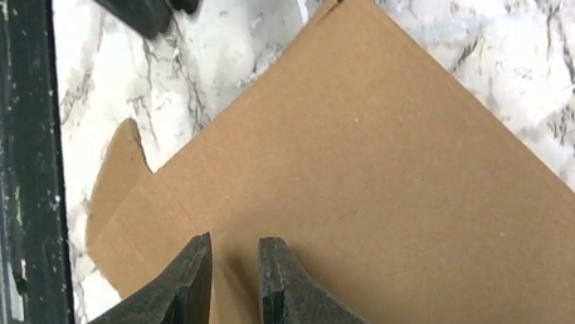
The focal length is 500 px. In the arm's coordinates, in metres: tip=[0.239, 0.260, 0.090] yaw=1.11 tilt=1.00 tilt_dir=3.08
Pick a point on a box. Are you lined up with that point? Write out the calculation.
Box: at (357, 155)
Spot straight below the gripper: (260, 239)
Offset right in the picture ≈ 0.030 m
Offset up in the picture ≈ 0.027 m
Picture right, in the arm's axes = (cos(yaw), sin(yaw)) = (cos(1.11), sin(1.11)) = (0.445, 0.896)
Picture up, in the arm's axes = (-sin(yaw), cos(yaw)) = (-0.896, 0.445)
Move = offset right × picture right + offset up × picture up = 0.030 × (0.445, 0.896) + 0.027 × (-0.896, 0.445) = (-0.011, 0.039) m
New position = tip + move = (0.239, 0.260) + (-0.011, 0.039) = (0.228, 0.299) m
Length of the move = √((-0.011)² + 0.039²) = 0.041 m
Lined up (within 0.02 m)? 0.041 ≥ 0.02, so no
